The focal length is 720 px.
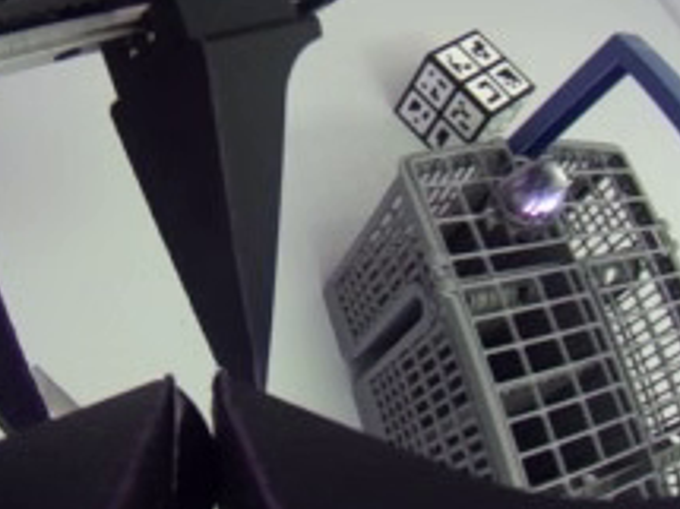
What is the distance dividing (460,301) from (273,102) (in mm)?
161

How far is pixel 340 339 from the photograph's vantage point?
383 millimetres

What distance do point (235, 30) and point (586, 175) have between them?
259 millimetres

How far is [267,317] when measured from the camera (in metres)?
0.15

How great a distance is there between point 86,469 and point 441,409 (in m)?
0.26

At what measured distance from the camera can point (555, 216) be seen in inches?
11.84

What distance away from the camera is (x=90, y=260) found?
36.7 cm

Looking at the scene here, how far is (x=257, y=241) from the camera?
145 millimetres

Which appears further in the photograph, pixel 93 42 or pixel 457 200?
pixel 457 200

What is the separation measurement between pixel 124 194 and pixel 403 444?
20.6 cm

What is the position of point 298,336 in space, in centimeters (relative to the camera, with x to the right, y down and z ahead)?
(-2.2, 4.4, 38.7)

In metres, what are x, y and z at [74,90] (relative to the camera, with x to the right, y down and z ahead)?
(-0.163, -0.102, 0.417)

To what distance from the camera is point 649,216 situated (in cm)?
35.6

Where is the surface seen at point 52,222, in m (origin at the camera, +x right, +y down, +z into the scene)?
(-0.156, -0.016, 0.369)

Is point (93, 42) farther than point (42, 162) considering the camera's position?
No

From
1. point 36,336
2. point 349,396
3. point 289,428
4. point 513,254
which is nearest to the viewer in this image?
point 289,428

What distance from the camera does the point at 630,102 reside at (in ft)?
2.02

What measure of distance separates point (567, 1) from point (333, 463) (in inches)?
27.53

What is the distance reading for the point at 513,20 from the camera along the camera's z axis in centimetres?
61.3

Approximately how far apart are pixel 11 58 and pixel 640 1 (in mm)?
772

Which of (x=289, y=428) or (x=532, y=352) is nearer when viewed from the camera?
(x=289, y=428)

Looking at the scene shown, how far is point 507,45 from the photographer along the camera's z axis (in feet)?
1.94

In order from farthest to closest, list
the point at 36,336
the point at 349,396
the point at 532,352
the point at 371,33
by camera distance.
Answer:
the point at 371,33 → the point at 349,396 → the point at 36,336 → the point at 532,352
